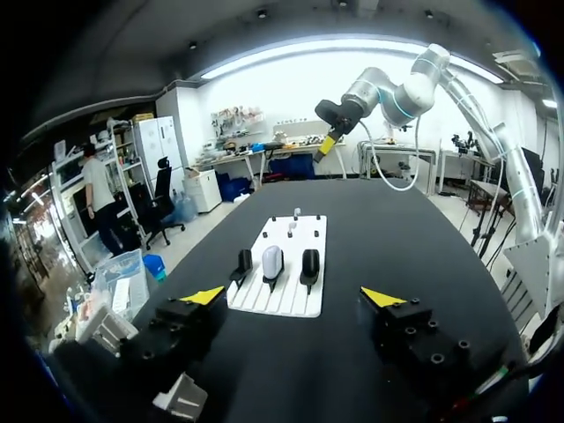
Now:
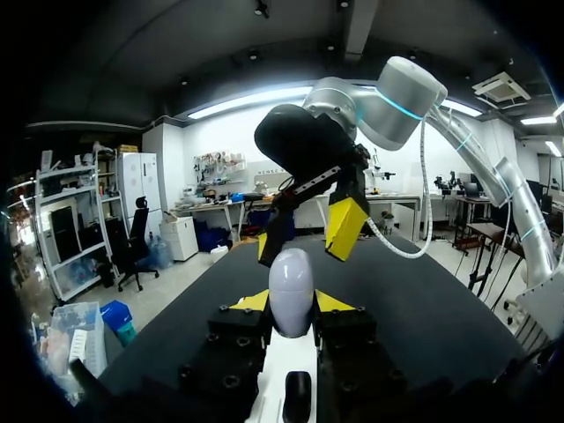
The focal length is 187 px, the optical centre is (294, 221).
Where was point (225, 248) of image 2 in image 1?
[247, 195]
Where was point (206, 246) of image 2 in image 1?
[229, 196]
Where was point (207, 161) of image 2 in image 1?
[225, 116]
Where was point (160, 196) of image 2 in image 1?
[181, 154]
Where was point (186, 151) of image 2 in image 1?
[202, 109]
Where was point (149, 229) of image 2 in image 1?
[172, 187]
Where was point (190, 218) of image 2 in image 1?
[212, 171]
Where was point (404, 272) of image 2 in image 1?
[400, 204]
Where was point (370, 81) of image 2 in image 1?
[384, 37]
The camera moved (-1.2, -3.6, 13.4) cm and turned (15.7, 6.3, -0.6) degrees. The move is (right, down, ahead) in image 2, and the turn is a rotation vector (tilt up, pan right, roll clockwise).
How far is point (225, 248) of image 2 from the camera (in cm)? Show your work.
In image 1: (247, 195)
Lens distortion: small
Without the rotation = (247, 195) rotated by (-15.7, -6.3, 0.6) degrees = (224, 246)
Parallax in y = 246 - 248 = -2 px, too small to triangulate
Estimated depth: about 242.2 cm
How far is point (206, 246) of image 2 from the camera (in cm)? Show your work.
In image 1: (229, 196)
Lens distortion: too large to triangulate
Estimated depth: about 280.4 cm
